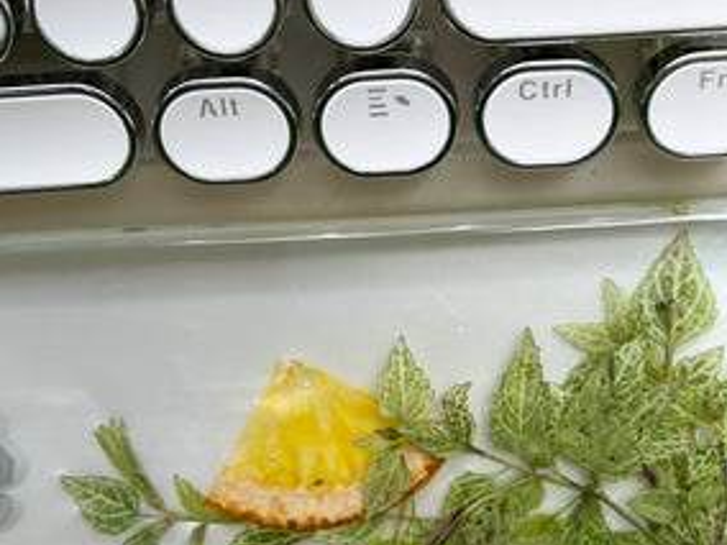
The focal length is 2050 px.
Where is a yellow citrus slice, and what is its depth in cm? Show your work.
Location: (305, 454)
Edge pixels: (211, 505), (380, 413)
Size in pixels = sqrt((380 - 211)^2 + (505 - 413)^2) = 192 px
Physical size: about 3.1 cm
Distance = focal length * physical size / size in pixels = 2050 * 3.1 / 192 = 33.1 cm
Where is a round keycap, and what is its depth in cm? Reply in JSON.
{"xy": [710, 101], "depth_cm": 28.8}
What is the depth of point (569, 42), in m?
0.284
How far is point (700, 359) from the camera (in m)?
0.323
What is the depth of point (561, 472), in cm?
33.1
